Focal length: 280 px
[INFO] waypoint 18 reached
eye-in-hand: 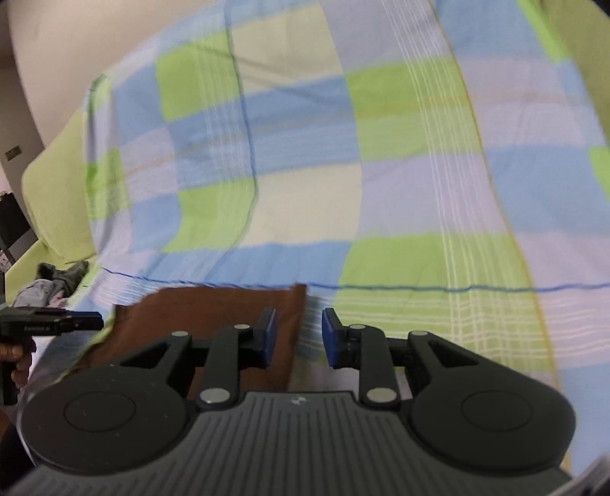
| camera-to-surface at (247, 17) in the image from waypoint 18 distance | 383 millimeters |
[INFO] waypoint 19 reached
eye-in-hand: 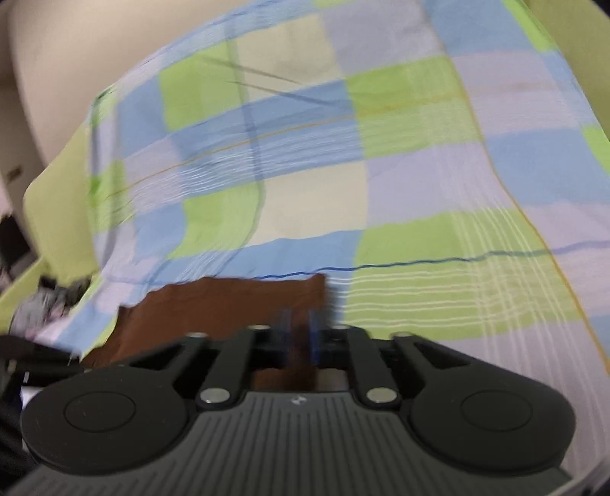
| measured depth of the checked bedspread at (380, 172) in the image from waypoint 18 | 367 millimeters |
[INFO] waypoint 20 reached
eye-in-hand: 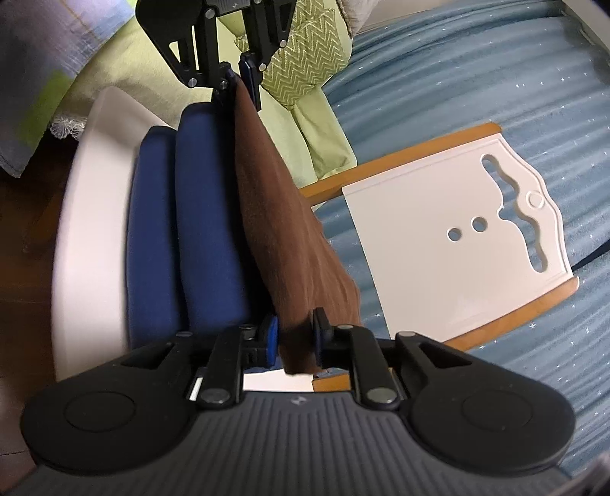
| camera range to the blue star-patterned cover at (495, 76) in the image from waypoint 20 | 1085 millimeters |
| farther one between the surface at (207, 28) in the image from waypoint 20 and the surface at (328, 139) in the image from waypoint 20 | the surface at (328, 139) in the image from waypoint 20 |
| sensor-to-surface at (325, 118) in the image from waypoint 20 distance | 1064 millimeters |
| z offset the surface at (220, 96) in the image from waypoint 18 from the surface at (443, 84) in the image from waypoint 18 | 128 millimeters |
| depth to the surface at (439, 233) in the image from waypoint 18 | 261 millimeters |
